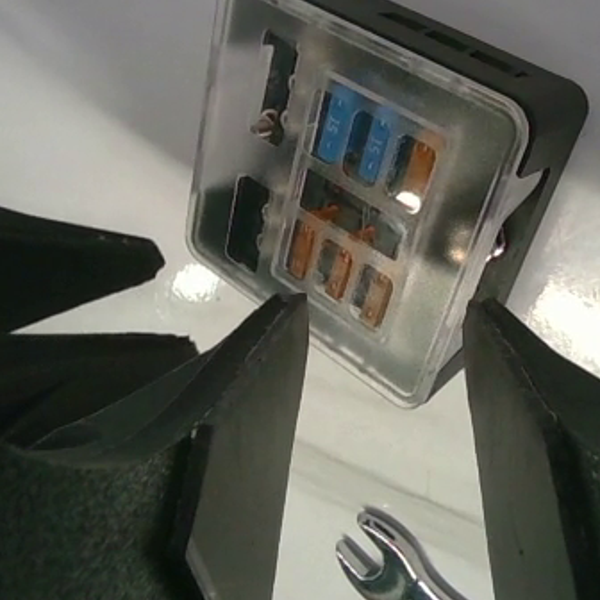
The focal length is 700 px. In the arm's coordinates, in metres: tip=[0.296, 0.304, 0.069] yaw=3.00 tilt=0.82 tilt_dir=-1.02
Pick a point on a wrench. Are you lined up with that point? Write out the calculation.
Wrench: pixel (402, 583)
Where the gripper would land if lowered vertically: (424, 282)
Error right in the picture ~ -0.030 m
Error up in the picture ~ -0.129 m
Picture right, in the arm's axes = (cos(yaw), sin(yaw)) = (cos(3.00), sin(3.00)) = (-0.990, 0.141)
Picture up, in the arm's axes = (-sin(yaw), cos(yaw)) = (-0.141, -0.990)
Move = error right * picture right + error up * picture up = -0.030 * (-0.990, 0.141) + (-0.129) * (-0.141, -0.990) = (0.048, 0.123) m
New position = tip + move = (0.296, 0.304) + (0.048, 0.123) = (0.344, 0.427) m
Distance to move = sqrt(0.048**2 + 0.123**2) = 0.132 m
Lined up (within 0.02 m)? 0.132 >= 0.02, so no
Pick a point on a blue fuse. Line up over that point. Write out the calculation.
Blue fuse: pixel (340, 106)
Where the gripper would land if lowered vertically: (424, 282)
Error right in the picture ~ -0.023 m
Error up in the picture ~ 0.040 m
Picture right, in the arm's axes = (cos(yaw), sin(yaw)) = (cos(3.00), sin(3.00)) = (-0.990, 0.141)
Picture up, in the arm's axes = (-sin(yaw), cos(yaw)) = (-0.141, -0.990)
Move = error right * picture right + error up * picture up = -0.023 * (-0.990, 0.141) + 0.040 * (-0.141, -0.990) = (0.017, -0.043) m
New position = tip + move = (0.296, 0.304) + (0.017, -0.043) = (0.313, 0.261) m
Distance to move = sqrt(0.017**2 + (-0.043)**2) = 0.046 m
Already lined up (within 0.02 m)? 0.046 >= 0.02, so no
